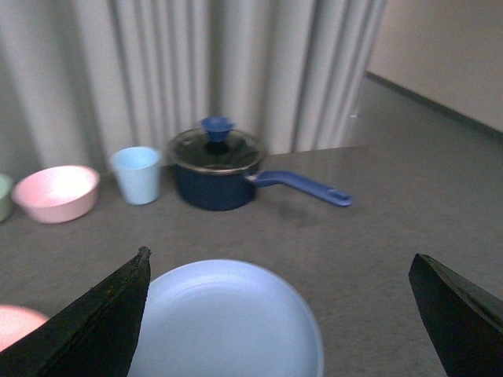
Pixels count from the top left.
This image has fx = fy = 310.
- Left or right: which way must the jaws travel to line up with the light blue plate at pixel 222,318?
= left
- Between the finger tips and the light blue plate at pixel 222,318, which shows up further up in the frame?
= the finger tips
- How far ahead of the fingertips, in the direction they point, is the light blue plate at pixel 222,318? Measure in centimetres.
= 17.6
